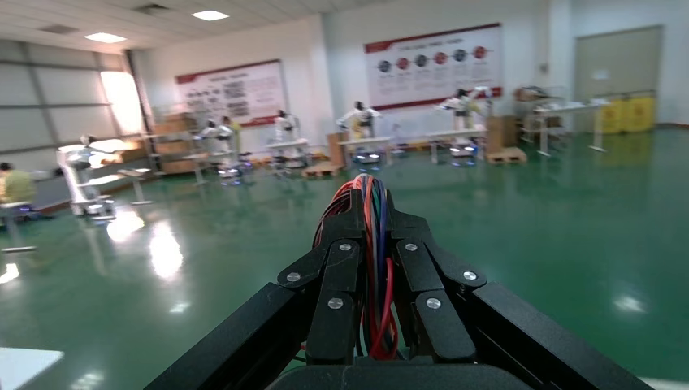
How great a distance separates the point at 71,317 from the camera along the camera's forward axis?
297.1cm

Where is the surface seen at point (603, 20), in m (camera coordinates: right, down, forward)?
(4.721, -3.296, 6.511)

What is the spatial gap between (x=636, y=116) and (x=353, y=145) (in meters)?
5.568

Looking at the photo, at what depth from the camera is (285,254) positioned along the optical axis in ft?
12.437

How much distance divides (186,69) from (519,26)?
298.00 inches

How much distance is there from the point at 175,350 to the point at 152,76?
846.5 cm

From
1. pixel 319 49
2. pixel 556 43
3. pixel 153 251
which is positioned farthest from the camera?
pixel 319 49

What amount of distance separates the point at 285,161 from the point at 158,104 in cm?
370.5

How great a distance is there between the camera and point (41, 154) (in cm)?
731.0

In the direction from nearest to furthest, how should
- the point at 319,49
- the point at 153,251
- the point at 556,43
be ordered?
1. the point at 153,251
2. the point at 556,43
3. the point at 319,49

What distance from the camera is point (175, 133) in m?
8.617

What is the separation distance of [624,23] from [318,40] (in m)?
5.922

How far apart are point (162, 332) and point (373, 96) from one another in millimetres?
6653

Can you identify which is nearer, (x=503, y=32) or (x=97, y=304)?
(x=97, y=304)

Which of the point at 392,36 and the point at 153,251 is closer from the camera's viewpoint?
the point at 153,251

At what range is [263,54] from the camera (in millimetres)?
8263

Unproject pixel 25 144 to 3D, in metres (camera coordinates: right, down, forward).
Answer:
(-6.515, -1.094, 7.091)

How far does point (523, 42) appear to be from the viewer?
23.219 ft

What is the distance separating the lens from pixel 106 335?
8.762 ft

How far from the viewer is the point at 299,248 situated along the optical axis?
3.952 meters

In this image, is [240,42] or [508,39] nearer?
[508,39]

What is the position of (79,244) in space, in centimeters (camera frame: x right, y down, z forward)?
(-372.7, 63.3, 486.3)

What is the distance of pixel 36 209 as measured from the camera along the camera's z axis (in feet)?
21.727
